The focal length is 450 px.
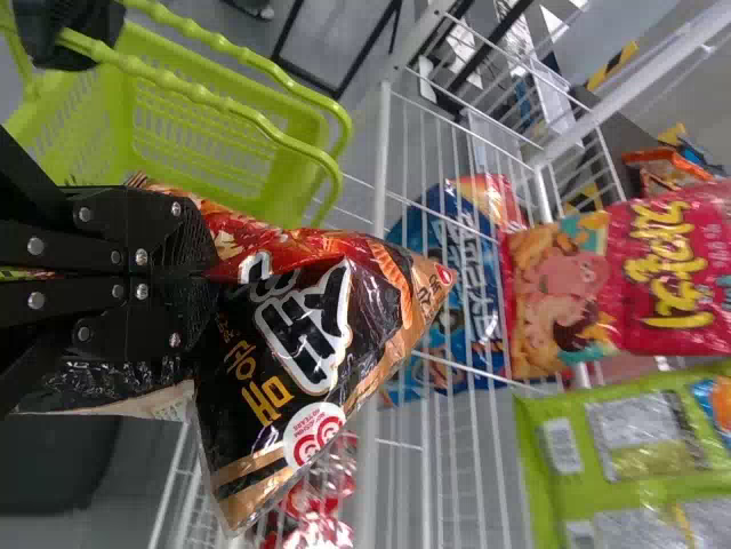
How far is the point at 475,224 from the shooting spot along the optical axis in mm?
547

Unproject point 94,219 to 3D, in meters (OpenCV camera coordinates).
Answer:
(-0.068, -0.013, 0.110)

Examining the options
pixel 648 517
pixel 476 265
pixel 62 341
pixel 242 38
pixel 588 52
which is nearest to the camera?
pixel 62 341

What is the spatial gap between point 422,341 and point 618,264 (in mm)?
230

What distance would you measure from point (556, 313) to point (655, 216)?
0.119 metres

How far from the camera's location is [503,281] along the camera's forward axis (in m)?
0.468

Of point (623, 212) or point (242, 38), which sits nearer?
point (623, 212)

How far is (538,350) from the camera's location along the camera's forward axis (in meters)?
0.404

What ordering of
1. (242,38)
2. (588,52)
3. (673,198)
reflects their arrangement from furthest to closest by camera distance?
(588,52) > (242,38) > (673,198)

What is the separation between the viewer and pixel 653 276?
14.16 inches

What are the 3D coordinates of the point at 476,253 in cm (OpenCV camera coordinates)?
(12.5, -2.2, 53.3)

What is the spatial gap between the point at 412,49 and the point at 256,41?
1.611m

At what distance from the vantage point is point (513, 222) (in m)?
0.554

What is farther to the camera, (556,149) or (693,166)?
(693,166)

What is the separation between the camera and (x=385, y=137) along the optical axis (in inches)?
18.73

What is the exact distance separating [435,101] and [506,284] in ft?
7.350

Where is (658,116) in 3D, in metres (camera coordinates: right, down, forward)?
(1.138, -0.617, 1.763)

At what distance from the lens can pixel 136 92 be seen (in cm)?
46.3

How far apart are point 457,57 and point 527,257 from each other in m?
2.757

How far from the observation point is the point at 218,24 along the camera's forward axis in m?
1.792

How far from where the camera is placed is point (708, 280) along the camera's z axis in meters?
0.340

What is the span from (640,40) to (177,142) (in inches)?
87.79

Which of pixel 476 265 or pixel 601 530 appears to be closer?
pixel 601 530
